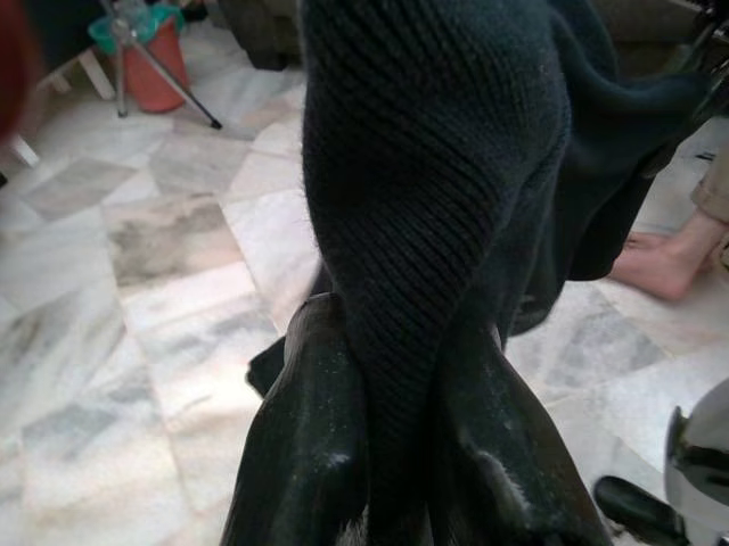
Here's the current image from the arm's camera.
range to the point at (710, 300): 91 cm.
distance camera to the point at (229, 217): 119 cm.
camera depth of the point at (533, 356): 89 cm.
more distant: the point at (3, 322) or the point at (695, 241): The point at (3, 322).
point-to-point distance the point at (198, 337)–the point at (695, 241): 101 cm.
